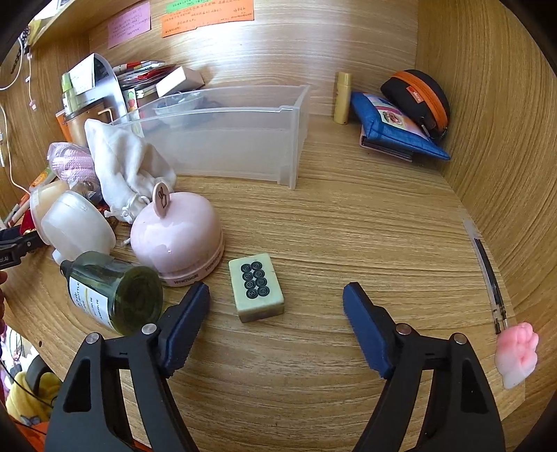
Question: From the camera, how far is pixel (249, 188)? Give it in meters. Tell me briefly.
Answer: Measured from the camera, pixel (249, 188) is 0.201 m away.

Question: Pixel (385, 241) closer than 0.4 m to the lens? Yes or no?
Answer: yes

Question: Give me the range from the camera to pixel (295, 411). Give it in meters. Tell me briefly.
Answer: From the lens, pixel (295, 411) is about 0.076 m away.

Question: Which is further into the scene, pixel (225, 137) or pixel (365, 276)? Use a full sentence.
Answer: In this photo, of pixel (225, 137) and pixel (365, 276), the more distant one is pixel (225, 137).

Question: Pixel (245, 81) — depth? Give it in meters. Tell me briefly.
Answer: The scene depth at pixel (245, 81) is 0.353 m.

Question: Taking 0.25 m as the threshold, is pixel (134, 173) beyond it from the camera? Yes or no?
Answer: no

